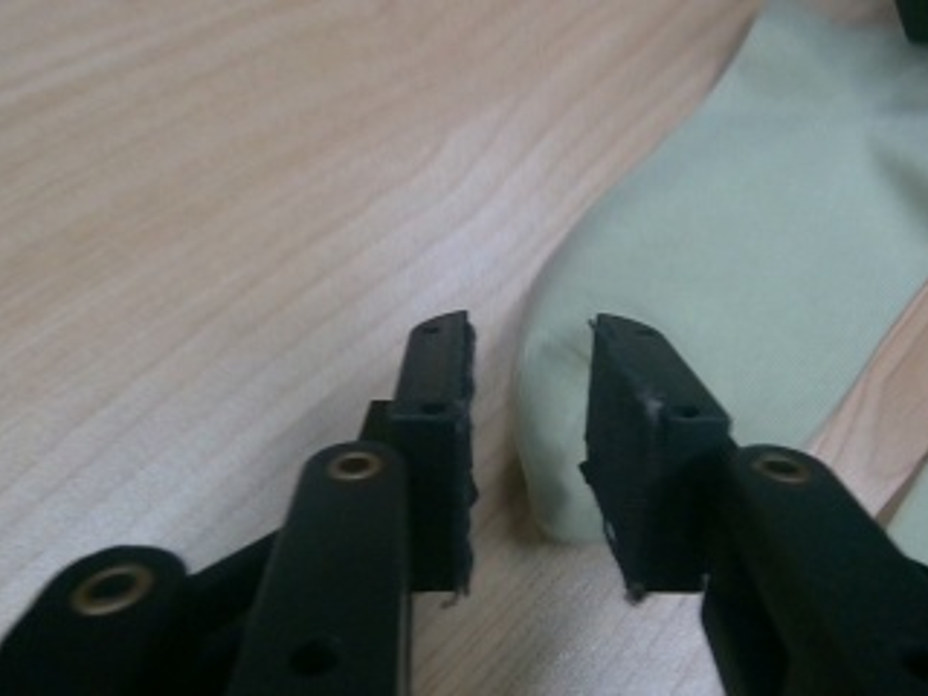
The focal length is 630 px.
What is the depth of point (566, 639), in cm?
11.9
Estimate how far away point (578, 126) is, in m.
0.173
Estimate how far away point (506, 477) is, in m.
0.120
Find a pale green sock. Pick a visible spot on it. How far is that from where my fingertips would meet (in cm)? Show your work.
Where the fingertips would meet: pixel (526, 390), depth ~ 11.4 cm
Pale green sock: pixel (761, 245), depth ~ 15.9 cm
Forward = object depth - fingertip depth = 15.9 - 11.4 = 4.5 cm
Right of the fingertips ~ 6.3 cm
Down from the fingertips ~ -3.4 cm
Total distance = sqrt(forward**2 + right**2 + down**2) = sqrt(4.5**2 + 6.3**2 + (-3.4)**2) = 8.5 cm
